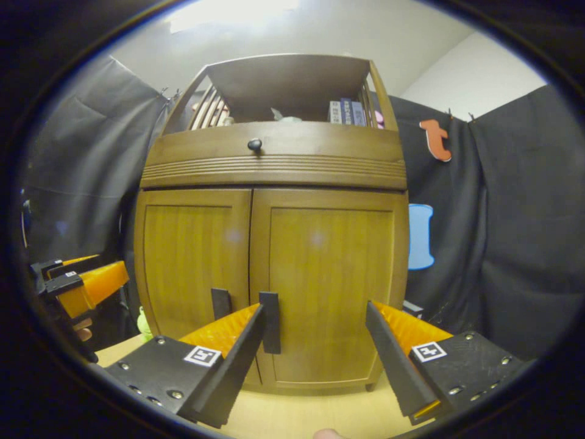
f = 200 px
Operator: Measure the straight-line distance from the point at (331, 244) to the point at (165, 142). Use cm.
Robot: roughly 44.4cm
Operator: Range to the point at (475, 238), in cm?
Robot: roughly 66.0cm
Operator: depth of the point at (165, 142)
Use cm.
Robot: roughly 35.4cm
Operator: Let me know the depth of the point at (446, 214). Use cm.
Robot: roughly 73.2cm
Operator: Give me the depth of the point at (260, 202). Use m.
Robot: roughly 0.322m
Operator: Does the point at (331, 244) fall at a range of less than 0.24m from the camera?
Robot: no
